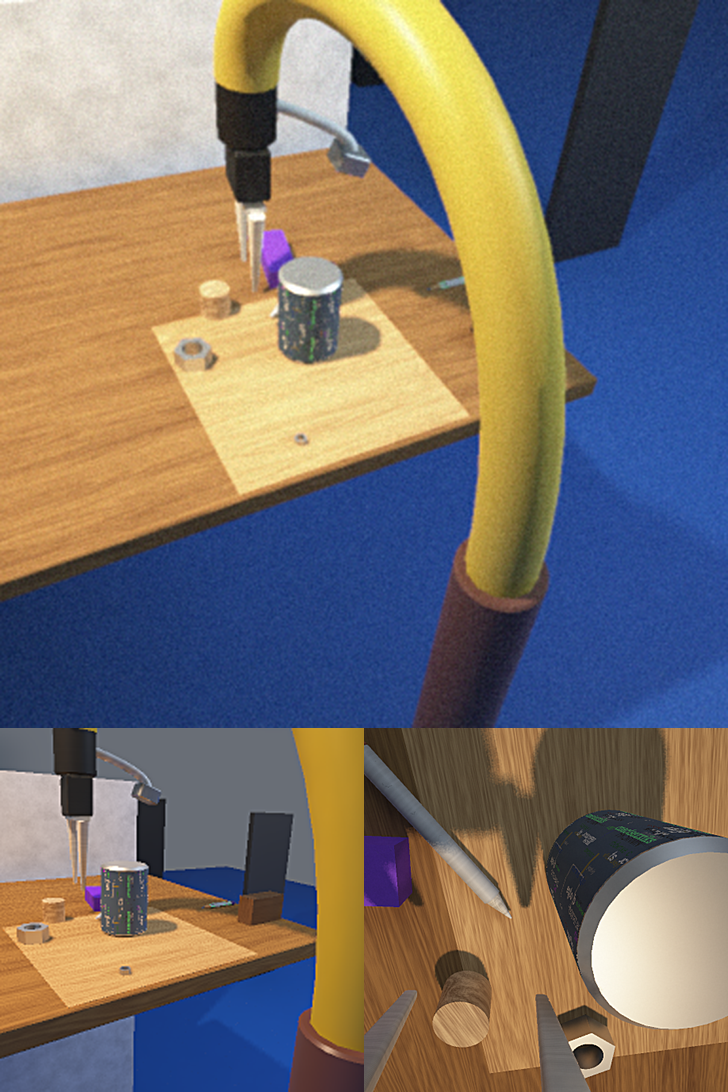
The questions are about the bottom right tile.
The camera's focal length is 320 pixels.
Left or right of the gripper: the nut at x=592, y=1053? Hmm, right.
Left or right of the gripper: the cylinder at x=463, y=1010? Hmm, left.
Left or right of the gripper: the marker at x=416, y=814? Hmm, left.
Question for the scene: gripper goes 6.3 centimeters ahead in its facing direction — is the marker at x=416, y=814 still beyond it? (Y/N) N.
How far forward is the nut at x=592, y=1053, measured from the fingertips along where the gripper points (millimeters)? Something like 55 millimeters.
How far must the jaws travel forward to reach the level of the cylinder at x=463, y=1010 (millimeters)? About 24 millimeters, forward only.
